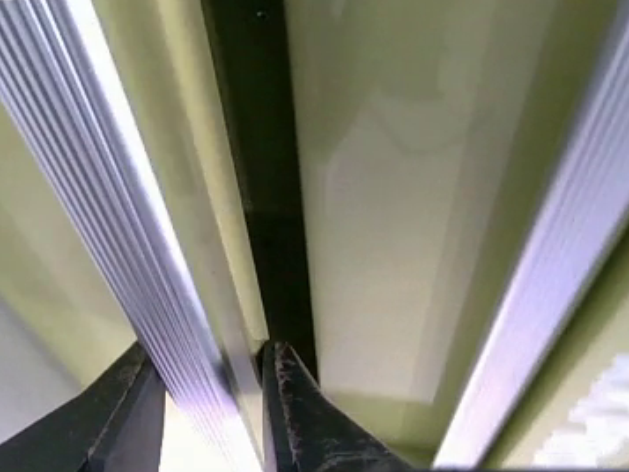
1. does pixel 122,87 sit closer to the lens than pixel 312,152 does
yep
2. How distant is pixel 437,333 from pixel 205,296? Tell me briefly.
The Euclidean distance from pixel 205,296 to pixel 437,333 measures 8.0 cm.
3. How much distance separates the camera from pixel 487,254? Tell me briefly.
The camera sees pixel 487,254 at a depth of 14.2 cm.
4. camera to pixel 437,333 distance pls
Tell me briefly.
Along the camera's viewing axis, pixel 437,333 is 17.6 cm out.
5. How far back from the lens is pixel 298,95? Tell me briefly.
The picture puts pixel 298,95 at a depth of 12.0 cm.
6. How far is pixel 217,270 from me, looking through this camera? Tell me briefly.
Pixel 217,270 is at a depth of 11.7 cm.
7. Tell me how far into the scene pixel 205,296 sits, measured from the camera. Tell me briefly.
The camera is separated from pixel 205,296 by 11.4 cm.
